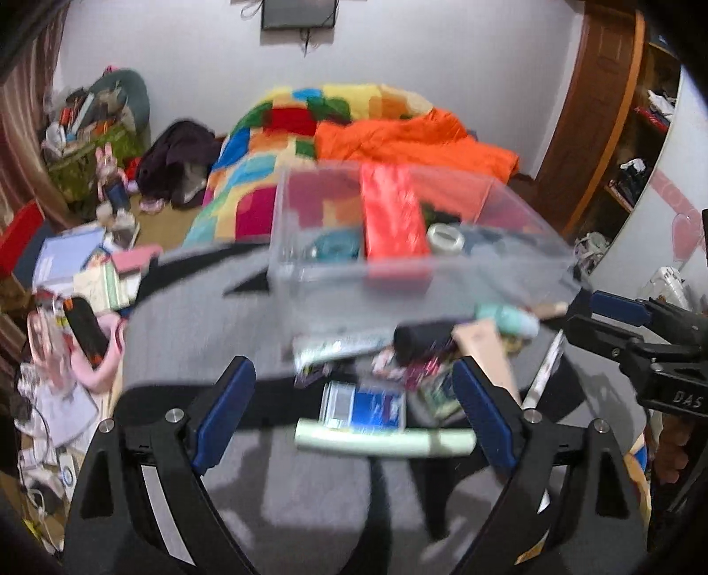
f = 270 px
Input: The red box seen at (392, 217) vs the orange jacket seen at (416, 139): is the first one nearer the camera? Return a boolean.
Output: true
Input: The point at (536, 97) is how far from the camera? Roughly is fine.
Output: It's 141 cm away.
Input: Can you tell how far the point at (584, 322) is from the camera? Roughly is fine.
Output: 12 cm from the camera.
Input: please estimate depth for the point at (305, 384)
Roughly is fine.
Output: Estimated at 17 cm.
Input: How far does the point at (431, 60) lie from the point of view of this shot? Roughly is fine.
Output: I'd estimate 123 cm.
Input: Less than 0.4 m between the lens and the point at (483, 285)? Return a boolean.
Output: true
